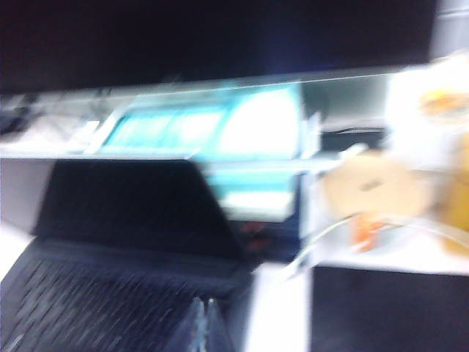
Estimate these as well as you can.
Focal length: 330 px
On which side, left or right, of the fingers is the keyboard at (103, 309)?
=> Left
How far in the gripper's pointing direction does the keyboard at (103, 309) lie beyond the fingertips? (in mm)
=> 172 mm
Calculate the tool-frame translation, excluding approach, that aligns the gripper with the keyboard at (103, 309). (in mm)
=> Left 143 mm, down 237 mm
